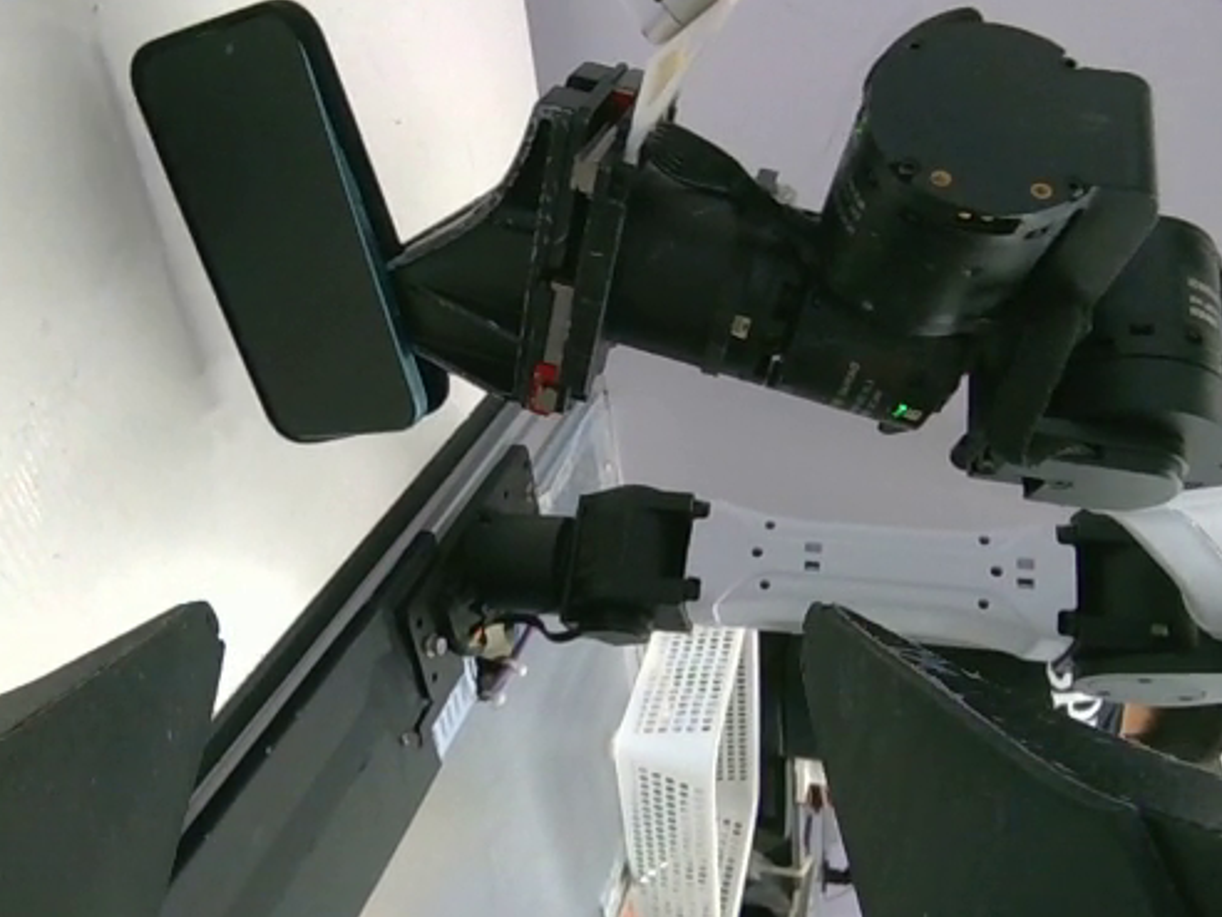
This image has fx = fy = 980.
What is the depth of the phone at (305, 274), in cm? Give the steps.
Actual size ≈ 14.2 cm
Edge pixels: (214, 21), (362, 433)
Size in the image = sqrt((362 - 214)^2 + (433 - 21)^2) = 438 px
Depth = focal length * actual size / size in the image = 980 * 14.2 / 438 = 31.8 cm
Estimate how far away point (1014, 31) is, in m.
0.229
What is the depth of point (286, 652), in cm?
45.0
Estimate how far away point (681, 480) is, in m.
0.899
